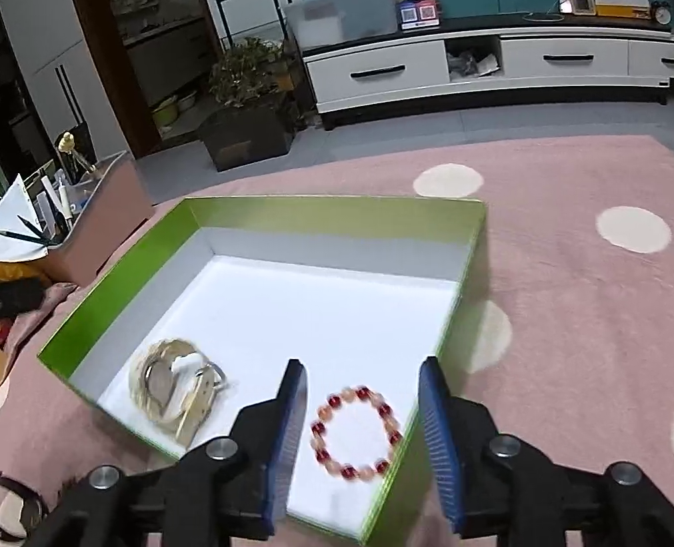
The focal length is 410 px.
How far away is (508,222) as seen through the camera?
332 mm

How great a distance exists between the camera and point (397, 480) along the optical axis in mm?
136

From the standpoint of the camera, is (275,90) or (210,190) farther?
(275,90)

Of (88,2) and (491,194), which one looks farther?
(88,2)

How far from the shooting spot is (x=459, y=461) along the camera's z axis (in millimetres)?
75

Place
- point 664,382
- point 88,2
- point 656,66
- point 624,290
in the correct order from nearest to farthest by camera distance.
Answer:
point 664,382
point 624,290
point 656,66
point 88,2

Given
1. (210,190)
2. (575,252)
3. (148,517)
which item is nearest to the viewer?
(148,517)

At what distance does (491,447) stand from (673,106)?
6.966 feet

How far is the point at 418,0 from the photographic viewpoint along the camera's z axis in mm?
1434

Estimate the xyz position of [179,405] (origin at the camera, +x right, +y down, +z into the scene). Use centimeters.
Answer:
(-11.3, 9.3, 26.6)

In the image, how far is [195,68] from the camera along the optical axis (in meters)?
3.241

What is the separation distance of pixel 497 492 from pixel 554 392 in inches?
6.80

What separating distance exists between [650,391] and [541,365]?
7.3cm

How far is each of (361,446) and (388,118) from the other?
5.775 feet

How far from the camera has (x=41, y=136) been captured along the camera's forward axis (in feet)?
8.075

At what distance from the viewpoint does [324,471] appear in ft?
0.690

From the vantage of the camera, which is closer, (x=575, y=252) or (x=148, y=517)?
(x=148, y=517)

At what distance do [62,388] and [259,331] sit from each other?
217 mm

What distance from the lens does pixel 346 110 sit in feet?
5.767

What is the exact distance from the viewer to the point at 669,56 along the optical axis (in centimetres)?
117.4

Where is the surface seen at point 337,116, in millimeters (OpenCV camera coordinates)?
(-7, -721, 1792)

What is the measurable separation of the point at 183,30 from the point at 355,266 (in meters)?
3.731

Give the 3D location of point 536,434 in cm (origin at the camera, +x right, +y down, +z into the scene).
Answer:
(10.7, 8.9, 19.2)
